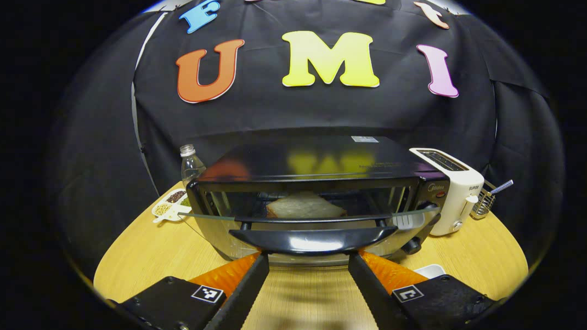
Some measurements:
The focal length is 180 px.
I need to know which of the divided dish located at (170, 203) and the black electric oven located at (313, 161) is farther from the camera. The divided dish.
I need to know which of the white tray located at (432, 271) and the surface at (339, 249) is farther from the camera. The white tray located at (432, 271).
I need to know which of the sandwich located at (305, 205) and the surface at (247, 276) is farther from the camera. The sandwich located at (305, 205).
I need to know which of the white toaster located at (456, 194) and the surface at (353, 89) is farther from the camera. The surface at (353, 89).
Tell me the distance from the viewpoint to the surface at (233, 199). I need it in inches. Approx. 10.0 in.
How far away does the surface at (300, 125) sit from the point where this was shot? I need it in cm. Approx. 55.2 cm.
